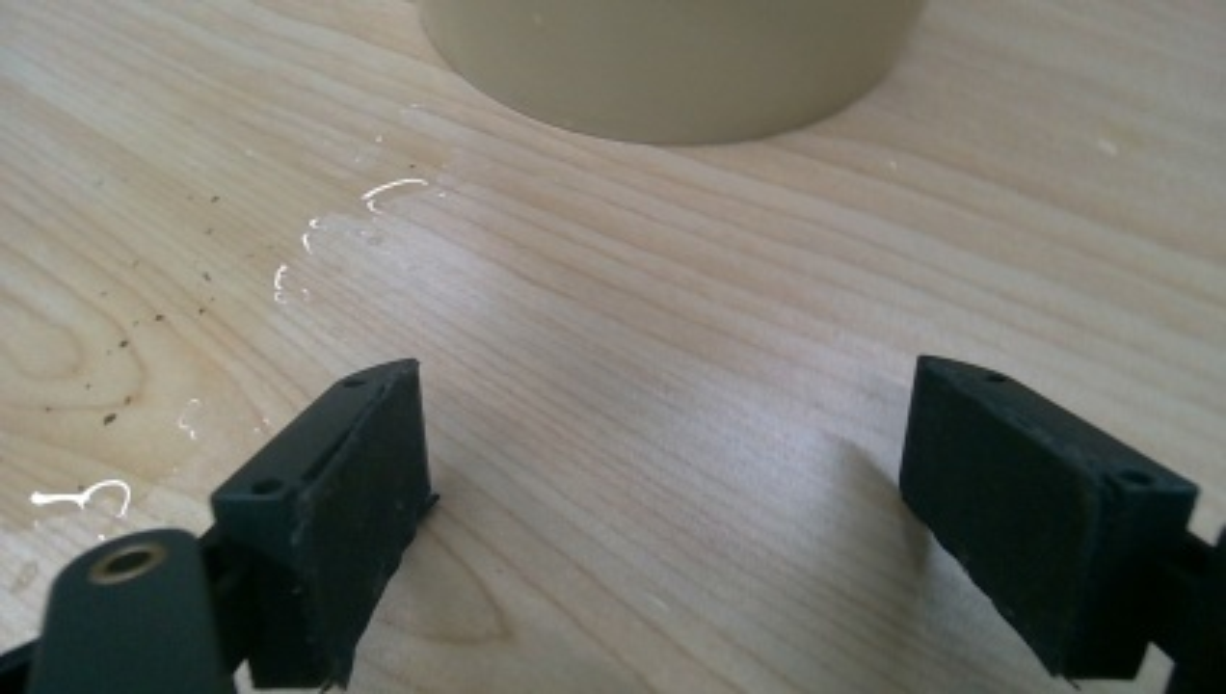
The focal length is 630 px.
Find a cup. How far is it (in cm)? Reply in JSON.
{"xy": [646, 70], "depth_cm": 12.6}
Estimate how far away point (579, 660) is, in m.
0.090
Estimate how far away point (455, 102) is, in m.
0.148
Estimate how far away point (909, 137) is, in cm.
14.6
